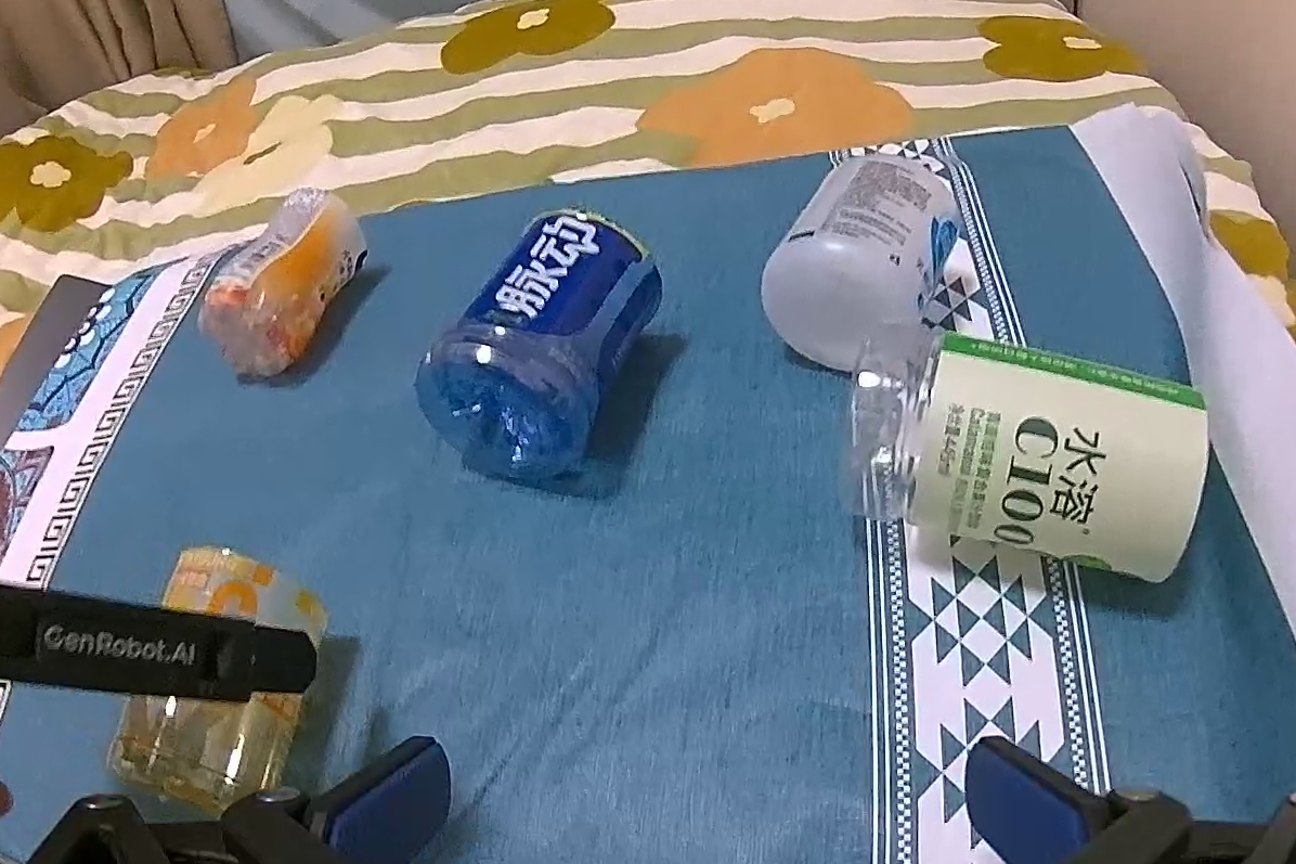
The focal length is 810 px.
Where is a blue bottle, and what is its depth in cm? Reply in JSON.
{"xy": [517, 378], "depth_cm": 25.1}
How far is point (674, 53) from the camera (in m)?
0.853
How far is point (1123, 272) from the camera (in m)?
0.316
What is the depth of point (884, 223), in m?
0.265
